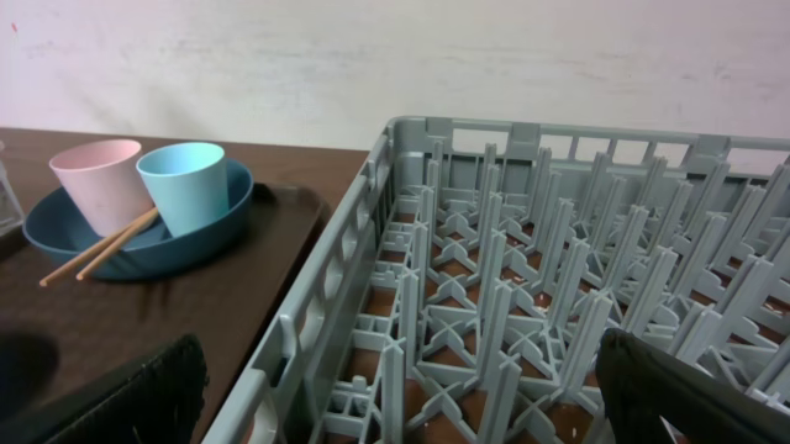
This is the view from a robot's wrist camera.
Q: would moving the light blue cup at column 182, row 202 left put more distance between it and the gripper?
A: yes
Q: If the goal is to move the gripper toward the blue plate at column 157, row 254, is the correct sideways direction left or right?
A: left
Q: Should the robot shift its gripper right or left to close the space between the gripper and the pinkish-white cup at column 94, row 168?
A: left
